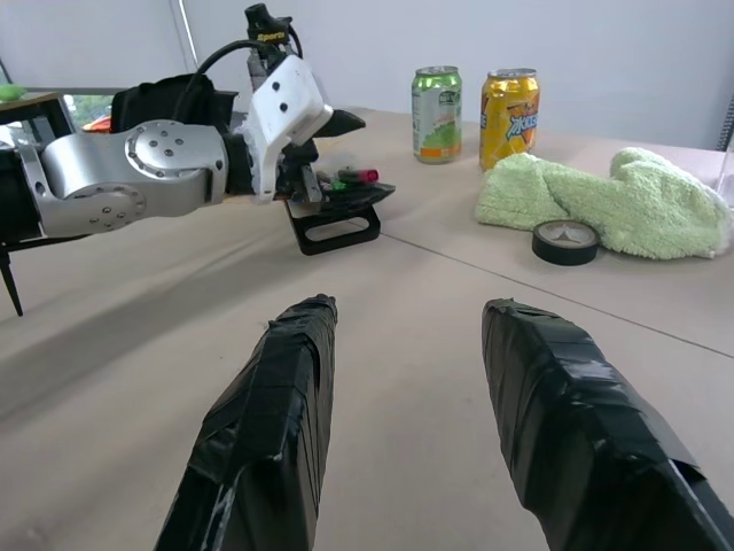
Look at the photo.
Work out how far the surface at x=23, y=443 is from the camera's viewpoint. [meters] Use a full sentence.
Seen from the camera, the surface at x=23, y=443 lies at a depth of 0.256 meters.
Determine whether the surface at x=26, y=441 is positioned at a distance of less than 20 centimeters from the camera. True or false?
False
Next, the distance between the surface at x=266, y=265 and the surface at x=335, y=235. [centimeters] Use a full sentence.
A string stretched from the surface at x=266, y=265 to the surface at x=335, y=235 would measure 7.0 centimeters.
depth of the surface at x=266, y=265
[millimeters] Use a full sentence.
The distance between the lens and the surface at x=266, y=265 is 400 millimeters.
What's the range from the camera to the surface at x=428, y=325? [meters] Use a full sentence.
The range from the camera to the surface at x=428, y=325 is 0.309 meters.
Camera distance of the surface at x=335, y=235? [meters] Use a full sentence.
In this image, the depth of the surface at x=335, y=235 is roughly 0.424 meters.
